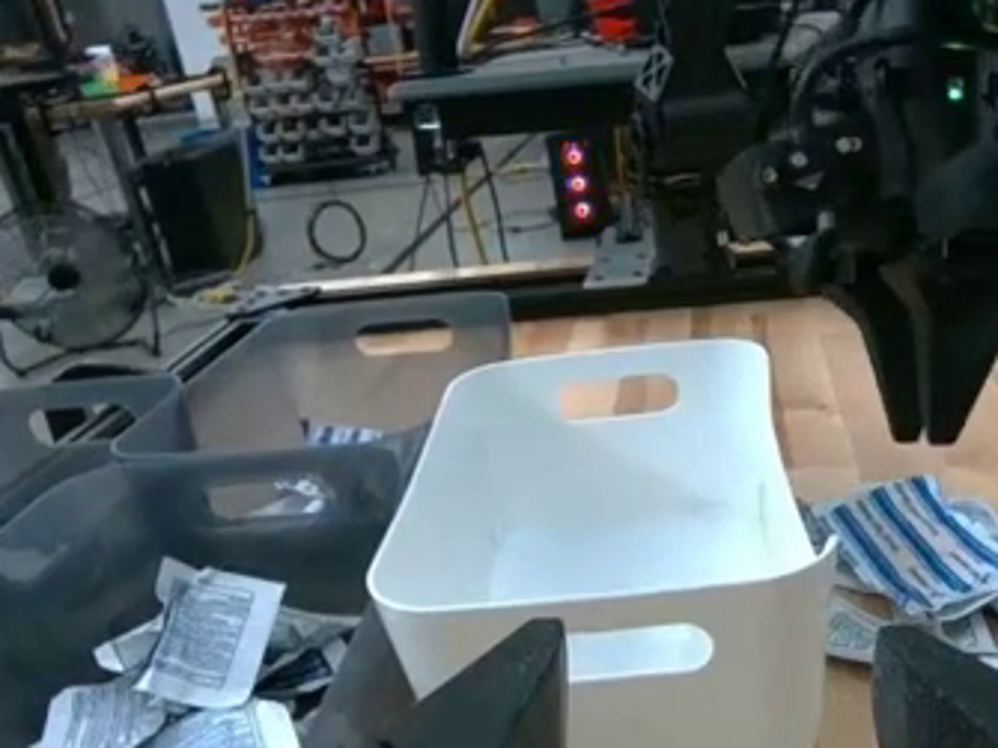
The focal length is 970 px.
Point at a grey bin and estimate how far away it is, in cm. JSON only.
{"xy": [296, 379], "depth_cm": 55.6}
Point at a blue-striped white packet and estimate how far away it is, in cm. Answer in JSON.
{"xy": [925, 558], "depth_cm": 38.0}
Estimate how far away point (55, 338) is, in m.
3.286
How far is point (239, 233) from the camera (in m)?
3.663
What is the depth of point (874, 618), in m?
0.364
